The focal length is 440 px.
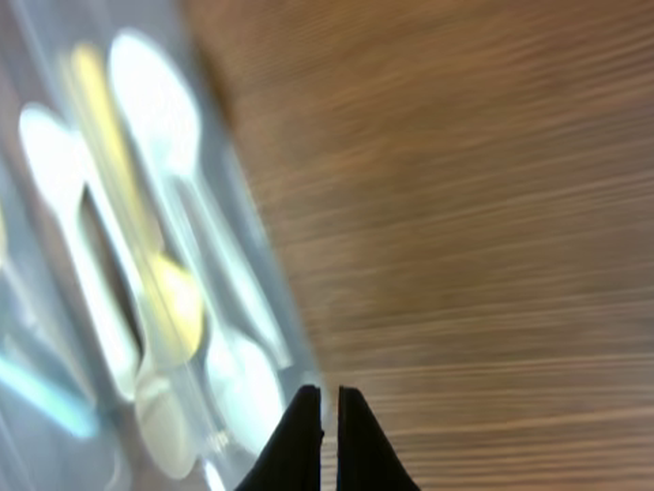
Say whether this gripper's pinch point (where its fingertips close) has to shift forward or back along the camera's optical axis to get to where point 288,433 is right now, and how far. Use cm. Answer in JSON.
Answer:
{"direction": "back", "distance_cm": 2.4}

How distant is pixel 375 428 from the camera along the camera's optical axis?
0.072 m

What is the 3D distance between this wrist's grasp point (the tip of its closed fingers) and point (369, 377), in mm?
117

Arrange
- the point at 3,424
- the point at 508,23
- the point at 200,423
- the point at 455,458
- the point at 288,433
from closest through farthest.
the point at 288,433, the point at 508,23, the point at 455,458, the point at 200,423, the point at 3,424

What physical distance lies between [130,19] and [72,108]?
5.5cm

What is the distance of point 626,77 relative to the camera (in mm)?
161

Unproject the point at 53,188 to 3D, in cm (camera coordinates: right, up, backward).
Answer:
(-14.7, 3.0, -23.7)

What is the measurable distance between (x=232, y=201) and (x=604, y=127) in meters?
0.159

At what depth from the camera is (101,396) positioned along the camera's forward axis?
251mm

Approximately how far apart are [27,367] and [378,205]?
9.18 inches

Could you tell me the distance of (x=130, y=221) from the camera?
22.6 centimetres

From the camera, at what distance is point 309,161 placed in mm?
200

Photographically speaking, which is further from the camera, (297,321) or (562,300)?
(297,321)

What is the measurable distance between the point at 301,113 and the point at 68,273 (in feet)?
0.523

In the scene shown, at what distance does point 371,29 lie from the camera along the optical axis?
184 mm

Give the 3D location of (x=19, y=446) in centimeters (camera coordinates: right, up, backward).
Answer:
(-19.5, -12.8, -27.9)

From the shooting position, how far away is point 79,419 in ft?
0.851

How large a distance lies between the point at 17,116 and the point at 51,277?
3.57 inches

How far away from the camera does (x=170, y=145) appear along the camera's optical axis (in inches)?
8.11

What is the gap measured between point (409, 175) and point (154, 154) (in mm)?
121

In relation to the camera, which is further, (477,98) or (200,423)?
(200,423)

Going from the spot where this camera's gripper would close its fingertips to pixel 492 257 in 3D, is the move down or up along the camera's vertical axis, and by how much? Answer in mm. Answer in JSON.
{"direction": "up", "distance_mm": 30}

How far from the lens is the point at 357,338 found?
20.6 cm

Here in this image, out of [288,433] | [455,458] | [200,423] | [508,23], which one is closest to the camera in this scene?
[288,433]

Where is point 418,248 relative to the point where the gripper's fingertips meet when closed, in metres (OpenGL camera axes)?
(0.040, 0.033, -0.097)

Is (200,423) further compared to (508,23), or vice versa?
(200,423)

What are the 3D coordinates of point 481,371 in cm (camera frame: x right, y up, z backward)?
(6.7, -5.5, -19.2)
